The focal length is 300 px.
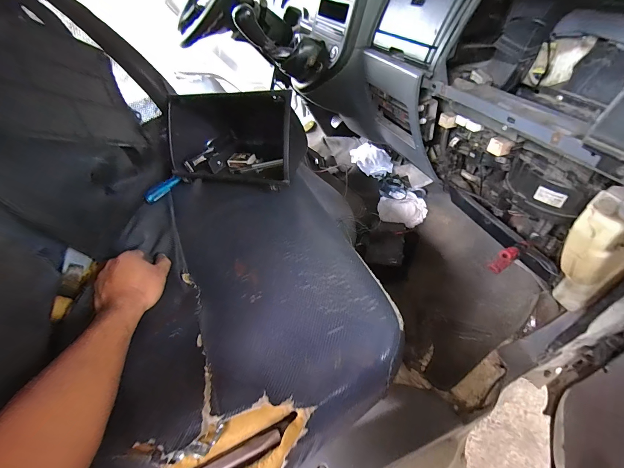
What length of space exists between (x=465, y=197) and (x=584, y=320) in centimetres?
36.2

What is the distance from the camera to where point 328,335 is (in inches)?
16.12

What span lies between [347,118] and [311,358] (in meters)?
0.877

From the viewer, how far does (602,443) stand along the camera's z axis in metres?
0.495

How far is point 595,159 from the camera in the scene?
1.247ft

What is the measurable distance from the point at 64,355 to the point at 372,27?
32.79 inches

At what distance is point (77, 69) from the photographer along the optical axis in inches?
28.90

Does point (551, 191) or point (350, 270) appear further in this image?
point (551, 191)

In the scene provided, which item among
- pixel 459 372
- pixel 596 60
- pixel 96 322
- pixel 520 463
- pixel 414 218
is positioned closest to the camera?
pixel 96 322

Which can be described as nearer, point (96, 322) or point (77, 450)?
point (77, 450)

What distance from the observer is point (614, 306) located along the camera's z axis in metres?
0.553

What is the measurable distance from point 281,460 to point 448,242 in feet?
2.508

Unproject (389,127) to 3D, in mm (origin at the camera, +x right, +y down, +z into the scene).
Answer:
(217, -299, 846)

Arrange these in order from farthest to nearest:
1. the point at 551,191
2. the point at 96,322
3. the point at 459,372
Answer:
the point at 459,372 → the point at 551,191 → the point at 96,322

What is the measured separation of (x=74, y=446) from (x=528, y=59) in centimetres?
89.6

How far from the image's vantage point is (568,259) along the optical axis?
1.655 feet

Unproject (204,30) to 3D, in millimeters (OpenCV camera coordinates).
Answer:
(-303, -572, 849)

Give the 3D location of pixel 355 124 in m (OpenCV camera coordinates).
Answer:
(0.149, -0.378, 1.037)

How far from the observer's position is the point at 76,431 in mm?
297

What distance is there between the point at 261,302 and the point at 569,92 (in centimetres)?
62.4

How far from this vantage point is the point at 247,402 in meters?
0.384

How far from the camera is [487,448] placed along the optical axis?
1189mm
